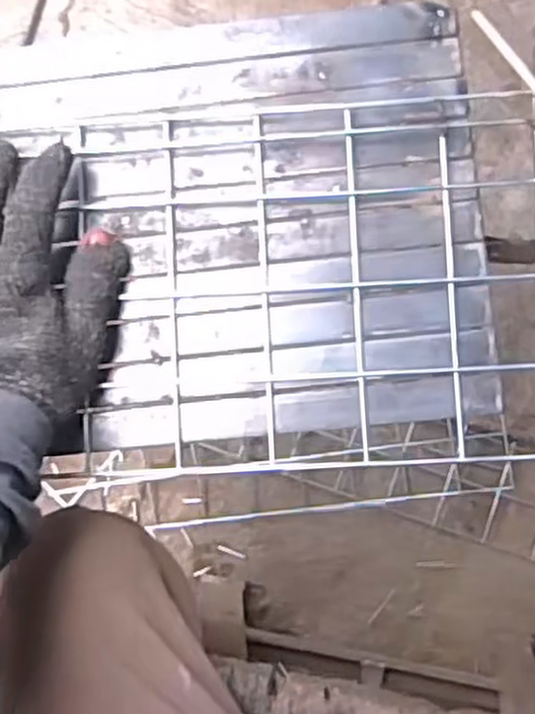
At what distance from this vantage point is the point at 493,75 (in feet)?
2.753

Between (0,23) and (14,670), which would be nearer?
(14,670)

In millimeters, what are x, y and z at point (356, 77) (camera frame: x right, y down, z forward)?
(55, -172, 465)

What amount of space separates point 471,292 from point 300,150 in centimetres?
13.4

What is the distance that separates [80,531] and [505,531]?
0.518 metres

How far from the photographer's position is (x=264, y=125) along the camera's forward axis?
0.469 metres

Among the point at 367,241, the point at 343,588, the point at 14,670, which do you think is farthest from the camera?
the point at 343,588

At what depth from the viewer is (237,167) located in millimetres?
471

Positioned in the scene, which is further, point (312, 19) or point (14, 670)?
point (312, 19)

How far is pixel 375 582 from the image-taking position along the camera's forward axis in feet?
2.793

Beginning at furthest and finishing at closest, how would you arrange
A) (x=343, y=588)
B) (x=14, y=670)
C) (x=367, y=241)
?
1. (x=343, y=588)
2. (x=367, y=241)
3. (x=14, y=670)

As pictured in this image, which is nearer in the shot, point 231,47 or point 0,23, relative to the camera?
point 231,47

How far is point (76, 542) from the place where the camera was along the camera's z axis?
18.13 inches

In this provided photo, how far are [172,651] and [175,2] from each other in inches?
28.96

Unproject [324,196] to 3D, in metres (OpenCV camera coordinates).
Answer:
(0.035, -0.098, 0.463)

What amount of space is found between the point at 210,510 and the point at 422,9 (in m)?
0.578

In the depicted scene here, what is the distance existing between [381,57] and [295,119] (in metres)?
0.065

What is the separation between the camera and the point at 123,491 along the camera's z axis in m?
0.879

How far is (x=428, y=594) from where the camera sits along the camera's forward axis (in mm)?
836

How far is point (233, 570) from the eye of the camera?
866 mm

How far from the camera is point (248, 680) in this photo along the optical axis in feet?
1.513

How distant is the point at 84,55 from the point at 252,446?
1.563 ft

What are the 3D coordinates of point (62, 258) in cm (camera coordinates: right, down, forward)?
(-11.8, -5.8, 45.4)
